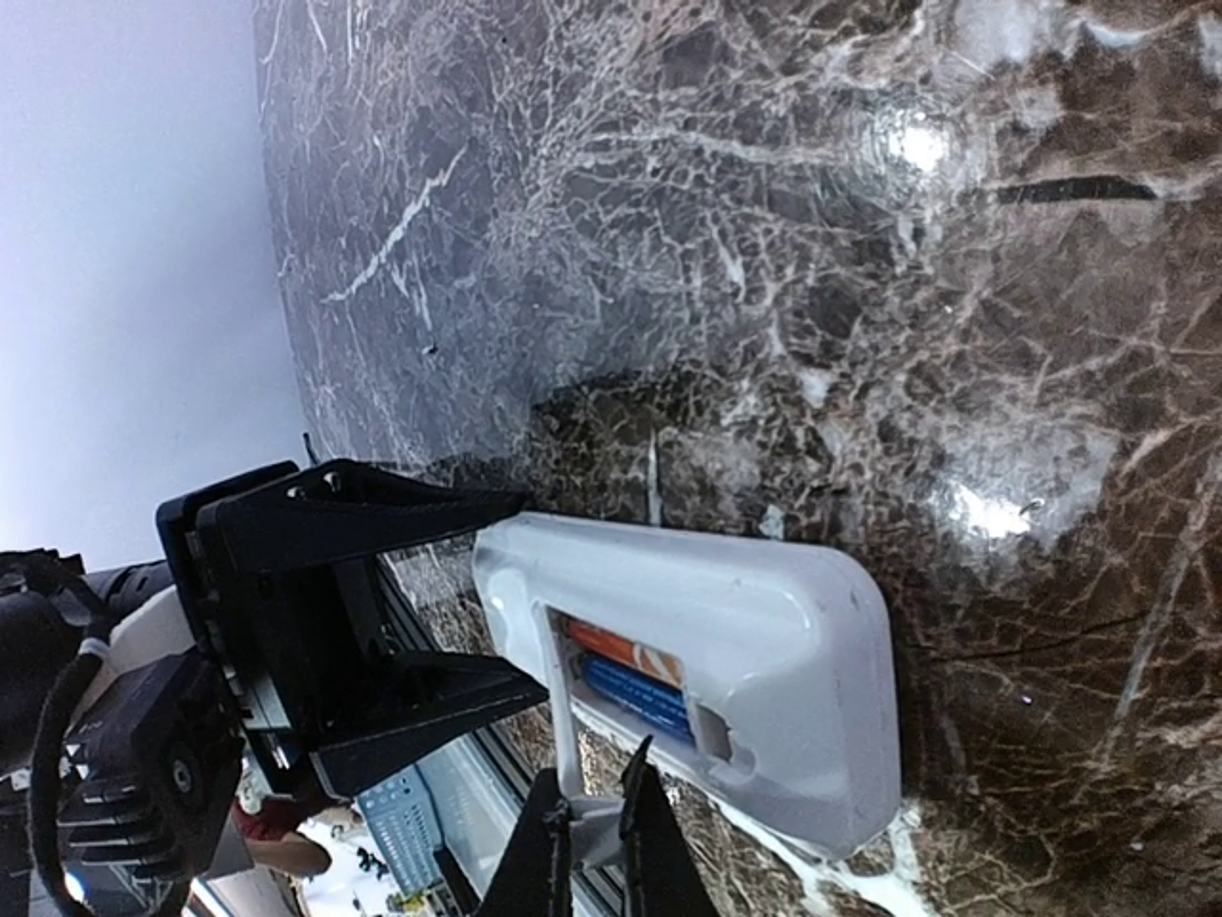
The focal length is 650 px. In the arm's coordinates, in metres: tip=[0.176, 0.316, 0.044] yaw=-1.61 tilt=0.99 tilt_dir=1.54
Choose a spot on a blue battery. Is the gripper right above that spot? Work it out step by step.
Blue battery: pixel (655, 702)
Going straight down, the gripper lands at: (595, 792)
Gap right in the picture ≈ -0.015 m (measured parallel to the ground, though from here the point appears right of the landing spot)
Gap up in the picture ≈ -0.006 m (measured parallel to the ground, though from here the point appears above the landing spot)
Picture right, in the arm's axes = (cos(yaw), sin(yaw)) = (cos(-1.61), sin(-1.61)) = (-0.039, -0.999)
Picture up, in the arm's axes = (-sin(yaw), cos(yaw)) = (0.999, -0.039)
Move = gap right × picture right + gap up × picture up = -0.015 × (-0.039, -0.999) + (-0.006) × (0.999, -0.039) = (-0.005, 0.015) m
New position = tip + move = (0.176, 0.316) + (-0.005, 0.015) = (0.171, 0.331) m
Distance to move = √((-0.005)² + 0.015²) = 0.016 m
Lined up (within 0.02 m)? 0.016 < 0.02, so yes
